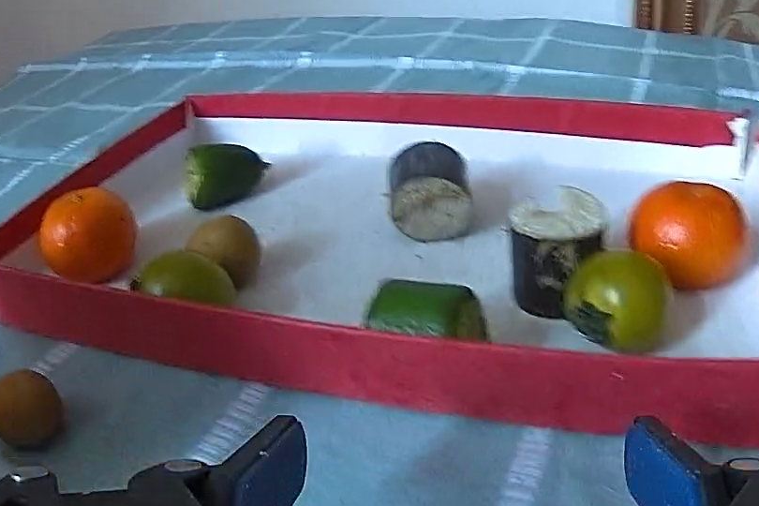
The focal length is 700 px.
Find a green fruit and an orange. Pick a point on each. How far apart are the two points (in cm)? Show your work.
Green fruit: at (616, 299), depth ~ 21.2 cm
Orange: at (689, 227), depth ~ 24.1 cm
Offset in the image plane ~ 4.1 cm
Depth offset = 24.1 - 21.2 = 2.9 cm
Total distance = sqrt(offset in the image plane**2 + depth offset**2) = sqrt(4.1**2 + 2.9**2) = 5.0 cm
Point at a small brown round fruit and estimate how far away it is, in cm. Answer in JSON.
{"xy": [22, 405], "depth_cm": 18.3}
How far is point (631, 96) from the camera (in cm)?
45.4
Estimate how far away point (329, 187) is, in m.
0.337
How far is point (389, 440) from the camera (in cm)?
19.9
